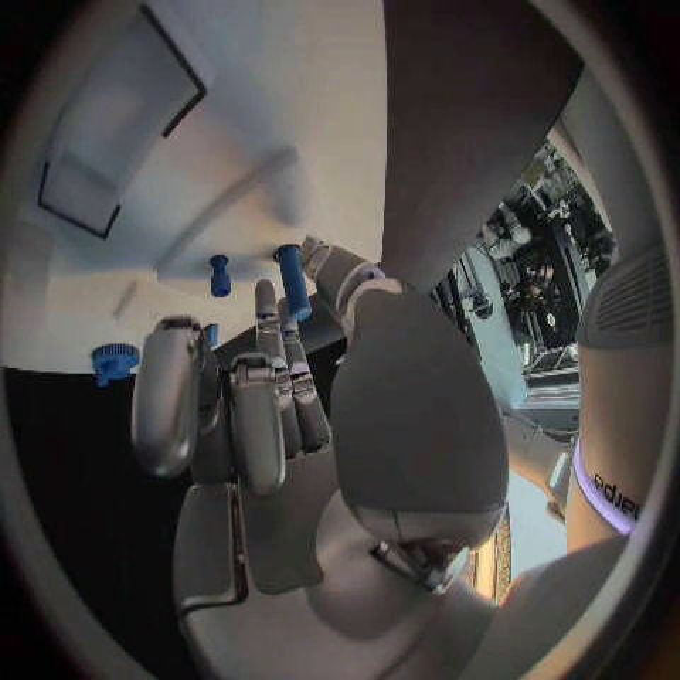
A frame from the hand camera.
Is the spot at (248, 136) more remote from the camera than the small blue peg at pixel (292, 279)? no
